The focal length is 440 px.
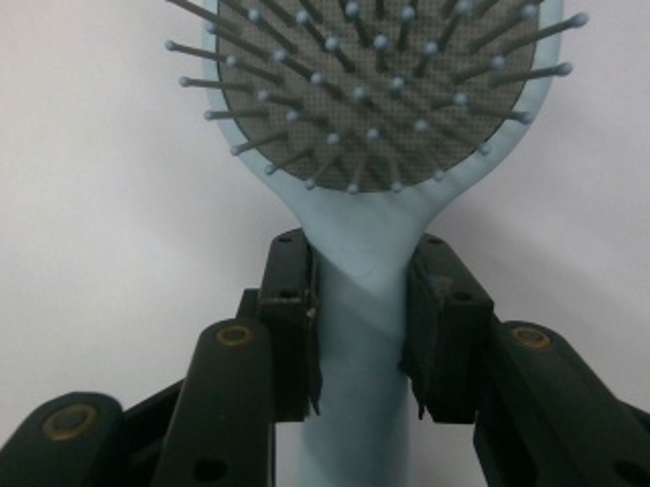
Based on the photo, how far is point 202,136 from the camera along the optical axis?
0.145 meters

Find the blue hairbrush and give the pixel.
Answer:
(370, 153)

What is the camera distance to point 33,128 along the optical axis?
14.4 centimetres

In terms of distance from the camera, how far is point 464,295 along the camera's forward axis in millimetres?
75

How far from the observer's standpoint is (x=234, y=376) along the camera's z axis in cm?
6.0

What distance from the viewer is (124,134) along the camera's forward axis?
145 millimetres

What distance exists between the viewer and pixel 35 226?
0.141m

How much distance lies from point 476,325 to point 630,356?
0.101m

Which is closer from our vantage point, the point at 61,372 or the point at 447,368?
the point at 447,368

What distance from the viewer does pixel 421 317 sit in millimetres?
80

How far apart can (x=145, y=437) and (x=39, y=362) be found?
100mm

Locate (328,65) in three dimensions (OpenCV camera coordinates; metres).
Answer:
(0.001, -0.032, 0.079)

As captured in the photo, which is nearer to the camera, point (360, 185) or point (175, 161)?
point (360, 185)

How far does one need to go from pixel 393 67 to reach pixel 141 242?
10.1cm

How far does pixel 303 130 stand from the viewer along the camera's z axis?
0.081m

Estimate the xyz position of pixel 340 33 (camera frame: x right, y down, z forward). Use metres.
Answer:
(0.003, -0.037, 0.077)

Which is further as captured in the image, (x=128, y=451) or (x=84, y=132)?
(x=84, y=132)
